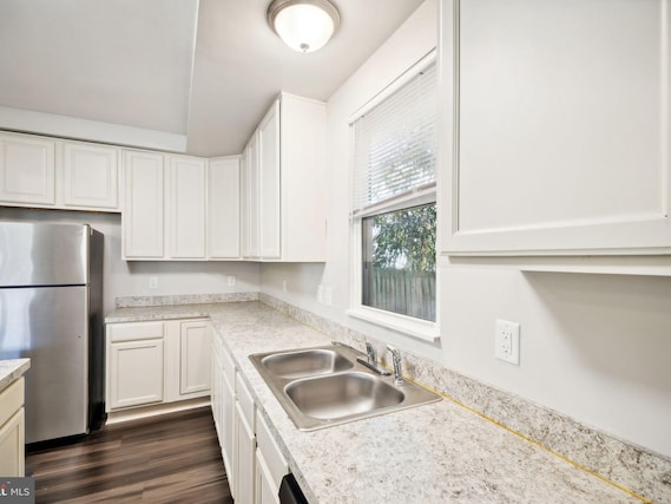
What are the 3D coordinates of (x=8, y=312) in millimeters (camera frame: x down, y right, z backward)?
(409, -2223, -2195)

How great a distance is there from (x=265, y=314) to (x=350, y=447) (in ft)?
6.67

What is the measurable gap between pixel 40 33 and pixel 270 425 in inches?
87.6

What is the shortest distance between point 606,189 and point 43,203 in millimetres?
3533

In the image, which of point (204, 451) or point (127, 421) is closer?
point (204, 451)

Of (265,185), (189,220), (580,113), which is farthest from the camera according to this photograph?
(189,220)

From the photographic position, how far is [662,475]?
65 centimetres

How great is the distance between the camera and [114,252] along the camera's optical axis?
311 centimetres

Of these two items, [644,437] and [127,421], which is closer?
[644,437]

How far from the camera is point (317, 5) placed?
1205 millimetres

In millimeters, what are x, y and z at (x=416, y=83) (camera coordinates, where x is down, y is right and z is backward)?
(-676, 325, -1322)

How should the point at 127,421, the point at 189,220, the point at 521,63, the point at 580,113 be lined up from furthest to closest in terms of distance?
1. the point at 189,220
2. the point at 127,421
3. the point at 521,63
4. the point at 580,113

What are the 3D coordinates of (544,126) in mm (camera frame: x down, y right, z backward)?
(-220, 367, -584)

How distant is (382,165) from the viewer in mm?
1530

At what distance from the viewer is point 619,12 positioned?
0.48 m

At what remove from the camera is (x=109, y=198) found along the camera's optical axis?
2861 mm

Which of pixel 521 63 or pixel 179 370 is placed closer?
pixel 521 63

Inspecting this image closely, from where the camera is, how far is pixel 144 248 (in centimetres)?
298

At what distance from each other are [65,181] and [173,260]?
106cm

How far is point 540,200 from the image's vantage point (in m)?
0.59

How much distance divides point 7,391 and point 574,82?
207cm

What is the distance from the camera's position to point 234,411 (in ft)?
5.33

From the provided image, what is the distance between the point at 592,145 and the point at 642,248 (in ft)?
0.57
